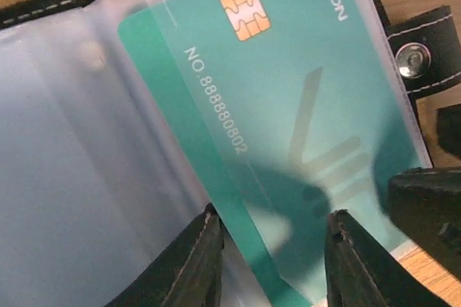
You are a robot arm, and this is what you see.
Prompt: on the wrist cam picture how far up or down is the metal snap stud from where the fingers aim
(Unit: mm) Reply in plain English.
Response: Looking through the wrist camera, the vertical separation between the gripper's forward line and the metal snap stud is 38 mm up.

Prompt: For alignment with the metal snap stud, what lateral step should the arm take (mm)? Reply in plain English.
Response: The side-to-side move that centers the gripper on the metal snap stud is 39 mm right.

Prompt: How far should the hand move laterally to line up with the card holder at (x=96, y=151) (mm)? Reply in plain English.
Response: The lateral offset of the card holder at (x=96, y=151) from the gripper fingertips is 41 mm left.

Prompt: how to center the jaws on the teal card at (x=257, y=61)? left or right, up or down, how much
(Unit: mm) Reply in plain English.
Response: To aim the arm at the teal card, jog it 4 mm left and 42 mm up.

